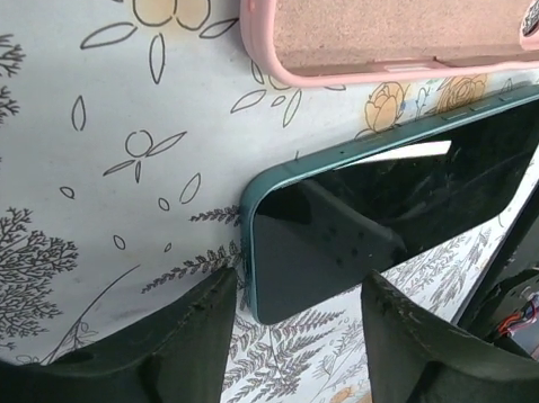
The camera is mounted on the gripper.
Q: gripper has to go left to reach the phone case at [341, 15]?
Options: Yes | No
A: No
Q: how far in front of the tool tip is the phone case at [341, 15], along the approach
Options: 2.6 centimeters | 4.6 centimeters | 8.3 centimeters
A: 2.6 centimeters
